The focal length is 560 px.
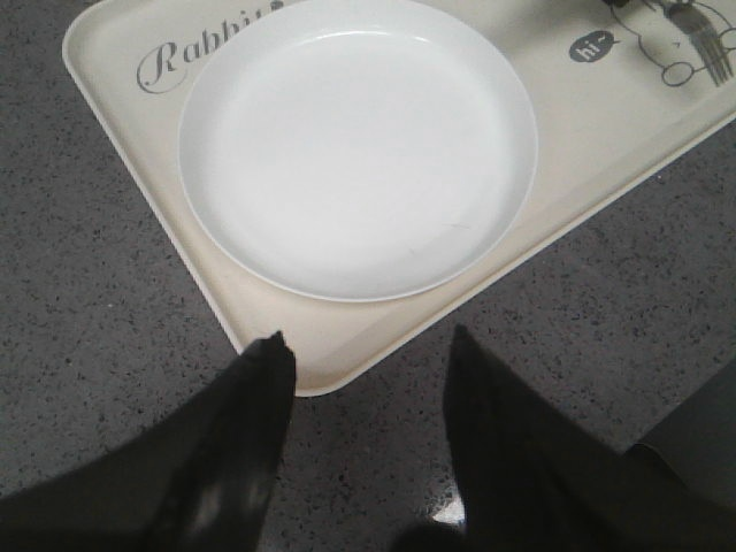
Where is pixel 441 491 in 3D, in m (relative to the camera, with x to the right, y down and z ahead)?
(0.031, 0.104, 0.245)

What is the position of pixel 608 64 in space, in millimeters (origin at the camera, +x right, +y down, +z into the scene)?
(140, -108, 332)

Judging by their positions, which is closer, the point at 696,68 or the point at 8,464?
the point at 8,464

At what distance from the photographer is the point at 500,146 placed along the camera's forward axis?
1.010 ft

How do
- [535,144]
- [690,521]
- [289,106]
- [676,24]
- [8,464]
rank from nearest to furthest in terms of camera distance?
[690,521], [8,464], [535,144], [289,106], [676,24]

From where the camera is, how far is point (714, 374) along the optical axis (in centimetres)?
26.6

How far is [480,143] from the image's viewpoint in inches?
12.23

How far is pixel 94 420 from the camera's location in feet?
0.840

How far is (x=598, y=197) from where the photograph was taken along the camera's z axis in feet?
0.982

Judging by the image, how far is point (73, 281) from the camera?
28.2 centimetres

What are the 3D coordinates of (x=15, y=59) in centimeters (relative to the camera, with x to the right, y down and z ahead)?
(-20.9, -11.3, 33.5)

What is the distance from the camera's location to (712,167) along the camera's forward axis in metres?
0.307

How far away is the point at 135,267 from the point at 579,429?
251 millimetres

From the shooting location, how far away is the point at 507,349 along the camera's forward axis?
0.883 feet

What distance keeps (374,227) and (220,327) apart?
91mm

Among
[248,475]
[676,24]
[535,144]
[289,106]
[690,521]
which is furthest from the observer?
[676,24]

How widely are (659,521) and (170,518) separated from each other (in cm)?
5.5

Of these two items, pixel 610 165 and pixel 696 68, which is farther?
pixel 696 68

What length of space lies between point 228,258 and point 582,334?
0.583 ft

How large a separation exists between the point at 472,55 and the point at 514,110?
0.042 meters

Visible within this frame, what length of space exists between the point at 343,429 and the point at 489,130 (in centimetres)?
17.6

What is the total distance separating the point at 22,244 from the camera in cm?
28.9

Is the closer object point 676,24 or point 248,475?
point 248,475
